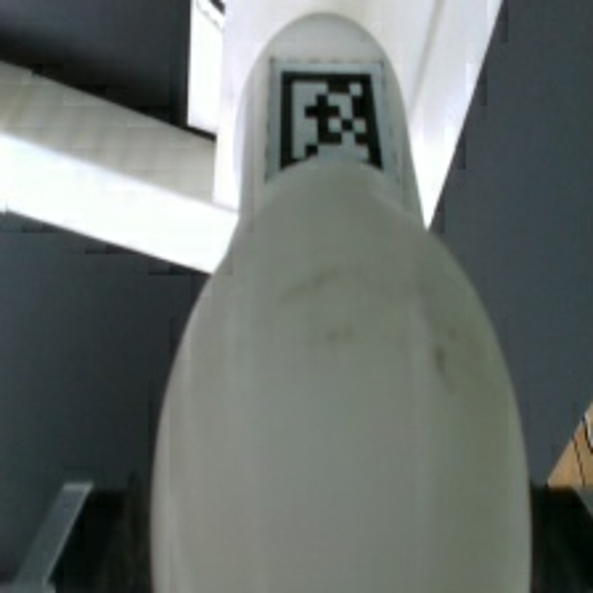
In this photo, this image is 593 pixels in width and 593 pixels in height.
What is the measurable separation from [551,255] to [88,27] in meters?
0.237

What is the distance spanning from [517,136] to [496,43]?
1.25 inches

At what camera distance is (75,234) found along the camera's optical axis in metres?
0.207

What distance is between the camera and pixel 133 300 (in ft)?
0.735

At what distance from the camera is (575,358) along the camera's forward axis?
260 millimetres

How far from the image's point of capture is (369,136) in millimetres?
98

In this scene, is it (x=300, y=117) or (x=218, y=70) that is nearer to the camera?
(x=300, y=117)

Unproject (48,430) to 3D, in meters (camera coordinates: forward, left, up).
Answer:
(0.255, 0.153, -0.047)

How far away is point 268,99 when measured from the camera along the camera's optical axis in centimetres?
10.1

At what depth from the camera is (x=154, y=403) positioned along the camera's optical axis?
0.252 m

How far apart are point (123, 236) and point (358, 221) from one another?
0.135 m

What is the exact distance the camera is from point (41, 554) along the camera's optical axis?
8.6 centimetres

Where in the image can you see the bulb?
(319, 398)

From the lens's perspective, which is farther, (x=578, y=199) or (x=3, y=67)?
(x=578, y=199)

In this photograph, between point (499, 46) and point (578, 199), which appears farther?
point (578, 199)

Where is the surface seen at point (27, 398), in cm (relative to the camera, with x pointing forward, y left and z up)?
(24.4, 15.9, -3.5)

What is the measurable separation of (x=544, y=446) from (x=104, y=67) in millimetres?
295

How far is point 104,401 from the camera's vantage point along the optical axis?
0.249 metres
